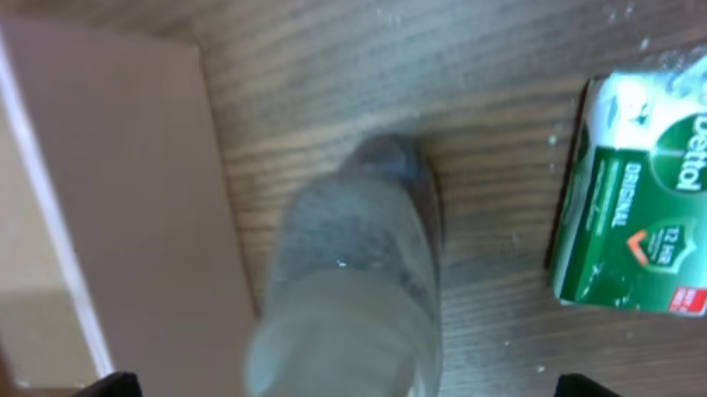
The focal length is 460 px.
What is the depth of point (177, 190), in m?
0.184
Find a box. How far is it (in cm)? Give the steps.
Location: (672, 138)
Edges: (641, 309), (688, 83)
Size in pixels = sqrt((688 - 641)^2 + (309 - 83)^2) = 231 px
Actual size: about 8.4 cm
Depth = focal length * actual size / size in pixels = 460 * 8.4 / 231 = 16.7 cm
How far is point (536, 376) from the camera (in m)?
0.224
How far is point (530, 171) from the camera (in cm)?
19.6
